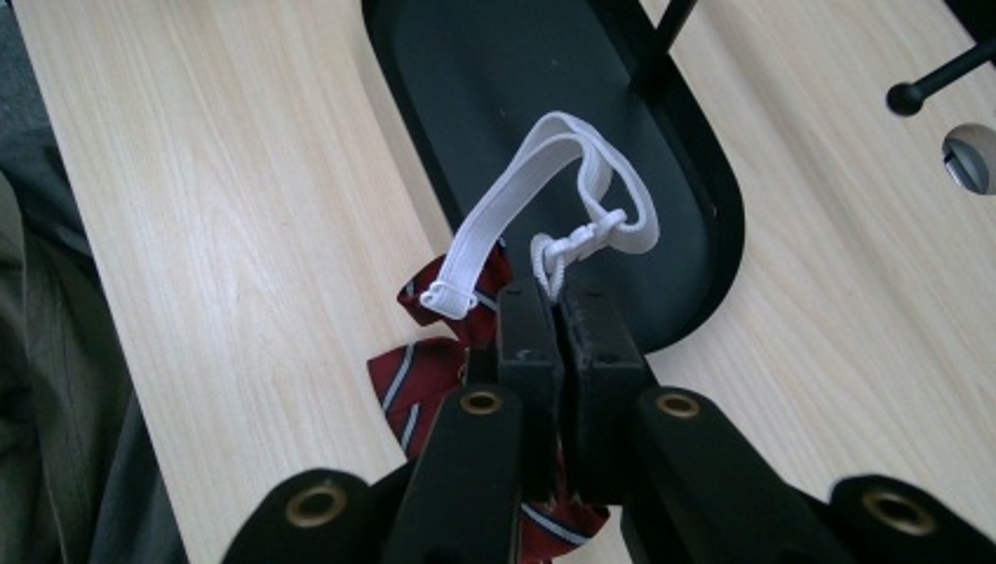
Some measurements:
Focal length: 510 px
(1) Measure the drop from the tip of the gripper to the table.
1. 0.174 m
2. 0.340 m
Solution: 1
